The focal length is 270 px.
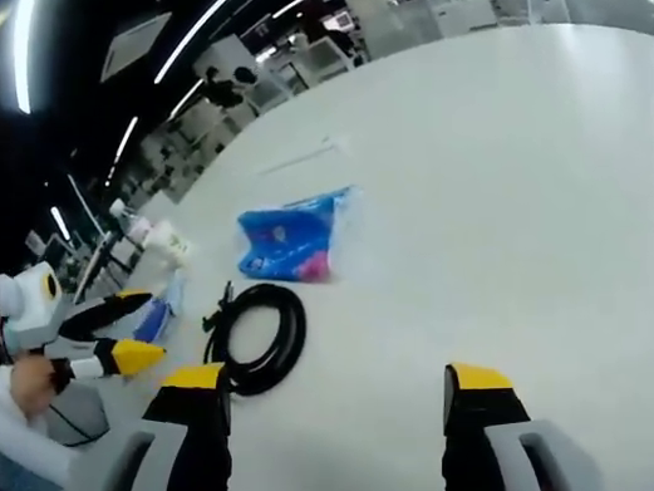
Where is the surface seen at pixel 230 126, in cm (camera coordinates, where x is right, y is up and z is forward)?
(-169.0, 208.1, 409.5)

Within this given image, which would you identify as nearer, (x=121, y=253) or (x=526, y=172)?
(x=526, y=172)

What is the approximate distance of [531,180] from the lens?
16.3cm

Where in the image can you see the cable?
(260, 332)

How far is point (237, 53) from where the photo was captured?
12.441ft

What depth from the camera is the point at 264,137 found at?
0.72 meters

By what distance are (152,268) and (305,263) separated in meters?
0.55

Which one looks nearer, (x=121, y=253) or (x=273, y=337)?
(x=273, y=337)

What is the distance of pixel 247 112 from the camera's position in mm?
3357

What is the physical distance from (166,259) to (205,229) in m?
0.10

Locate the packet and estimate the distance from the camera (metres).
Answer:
(293, 237), 0.270 metres

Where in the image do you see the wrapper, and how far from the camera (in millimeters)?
(160, 313), 349 millimeters

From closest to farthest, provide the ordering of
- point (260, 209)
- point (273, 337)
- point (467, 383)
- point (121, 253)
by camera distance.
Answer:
1. point (467, 383)
2. point (273, 337)
3. point (260, 209)
4. point (121, 253)

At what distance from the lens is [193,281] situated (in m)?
0.37

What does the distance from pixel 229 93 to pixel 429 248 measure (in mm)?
3928

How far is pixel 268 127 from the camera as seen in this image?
2.640 feet

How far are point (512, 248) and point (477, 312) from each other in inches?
2.02

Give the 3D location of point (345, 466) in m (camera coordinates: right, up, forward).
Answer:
(0.010, -0.128, 0.114)

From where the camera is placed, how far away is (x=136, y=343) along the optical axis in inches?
6.94

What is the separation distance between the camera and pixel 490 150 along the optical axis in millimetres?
209
